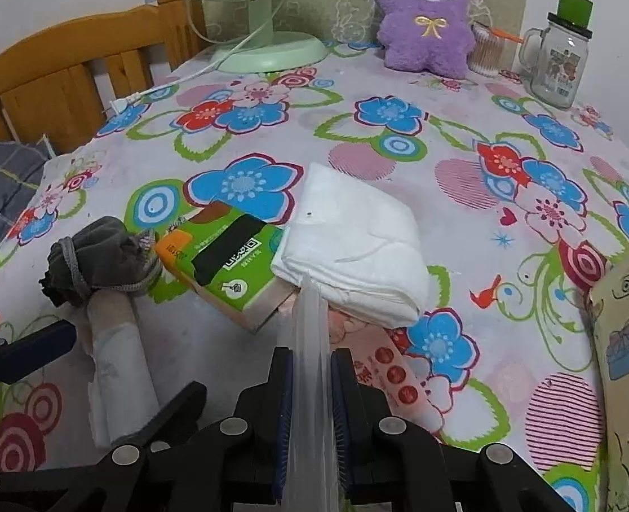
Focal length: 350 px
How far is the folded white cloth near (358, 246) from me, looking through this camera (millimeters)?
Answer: 156 millimetres
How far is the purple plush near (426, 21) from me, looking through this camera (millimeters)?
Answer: 368 millimetres
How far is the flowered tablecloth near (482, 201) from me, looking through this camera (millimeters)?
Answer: 237 millimetres
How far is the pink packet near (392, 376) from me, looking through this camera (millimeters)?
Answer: 143 millimetres
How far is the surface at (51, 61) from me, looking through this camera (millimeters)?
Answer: 524 millimetres
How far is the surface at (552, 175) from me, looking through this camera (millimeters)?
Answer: 268 millimetres
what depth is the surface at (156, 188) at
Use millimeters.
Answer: 249 millimetres
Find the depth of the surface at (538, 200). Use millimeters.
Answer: 241 millimetres
